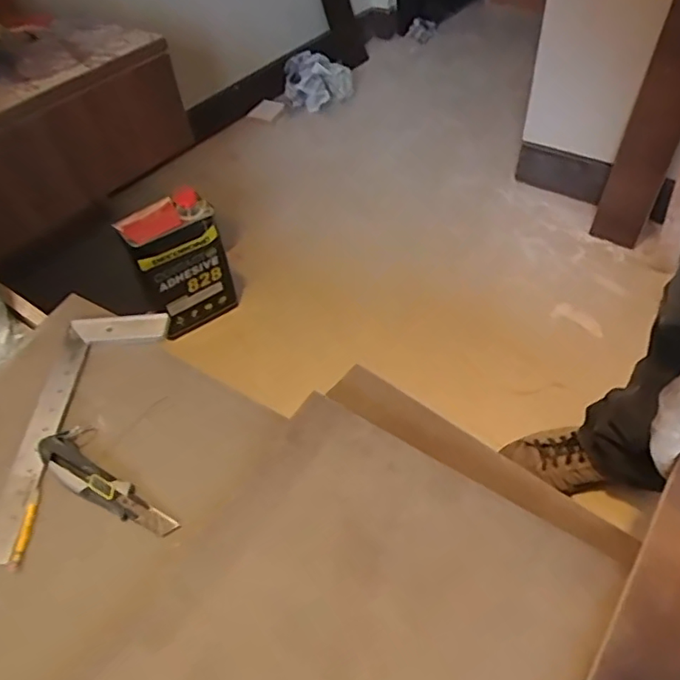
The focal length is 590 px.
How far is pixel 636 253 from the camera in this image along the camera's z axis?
4.224ft

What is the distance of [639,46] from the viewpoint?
1194 millimetres

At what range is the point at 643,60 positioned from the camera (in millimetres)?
1218

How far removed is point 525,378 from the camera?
1.085 metres

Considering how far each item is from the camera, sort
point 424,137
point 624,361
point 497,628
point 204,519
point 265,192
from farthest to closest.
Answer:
point 424,137
point 265,192
point 624,361
point 204,519
point 497,628

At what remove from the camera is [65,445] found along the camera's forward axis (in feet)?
2.082

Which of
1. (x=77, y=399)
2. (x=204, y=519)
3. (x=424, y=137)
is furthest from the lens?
(x=424, y=137)

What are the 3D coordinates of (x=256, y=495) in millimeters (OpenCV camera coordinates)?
(-82, 151, 569)

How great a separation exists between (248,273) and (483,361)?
600 millimetres

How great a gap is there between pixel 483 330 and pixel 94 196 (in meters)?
0.831

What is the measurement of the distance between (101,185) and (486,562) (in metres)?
1.045

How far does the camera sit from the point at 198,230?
110.6 cm

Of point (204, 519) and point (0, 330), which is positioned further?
point (0, 330)

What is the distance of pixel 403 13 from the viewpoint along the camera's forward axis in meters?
2.066

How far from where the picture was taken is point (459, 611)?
0.478m

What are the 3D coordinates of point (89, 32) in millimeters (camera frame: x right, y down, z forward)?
(-455, -557, 1061)

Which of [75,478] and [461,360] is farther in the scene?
[461,360]

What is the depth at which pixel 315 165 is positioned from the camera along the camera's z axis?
1.749 meters

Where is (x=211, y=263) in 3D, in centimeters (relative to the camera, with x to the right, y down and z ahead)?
(-25.8, -15.4, 117.7)

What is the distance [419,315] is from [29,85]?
32.43 inches

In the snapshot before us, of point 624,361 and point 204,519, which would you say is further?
point 624,361

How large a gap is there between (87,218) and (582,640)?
1.131 metres

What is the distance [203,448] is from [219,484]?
0.049 metres
